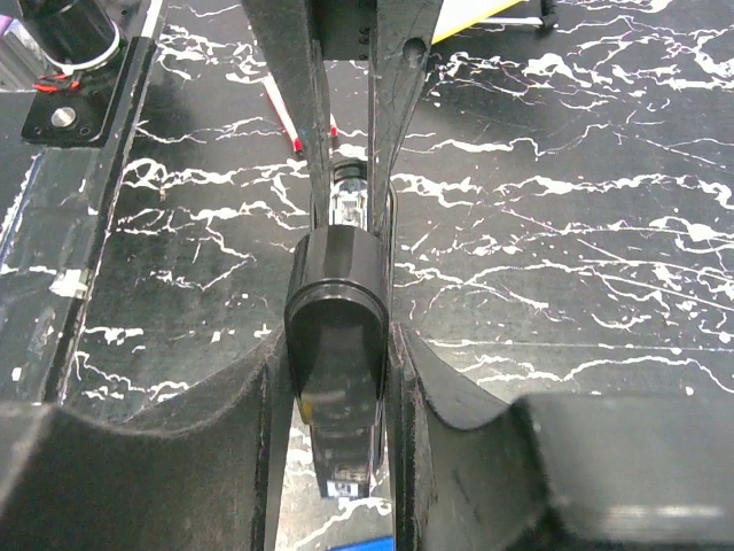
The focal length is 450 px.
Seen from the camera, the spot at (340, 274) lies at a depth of 11.3 cm.
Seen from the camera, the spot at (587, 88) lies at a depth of 38.5 cm.
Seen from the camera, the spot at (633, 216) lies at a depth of 33.9 cm.
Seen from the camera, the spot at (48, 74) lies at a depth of 39.3 cm.
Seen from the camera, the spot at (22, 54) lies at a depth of 40.4 cm.
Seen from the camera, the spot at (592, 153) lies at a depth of 36.0 cm.
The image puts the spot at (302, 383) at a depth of 13.1 cm.
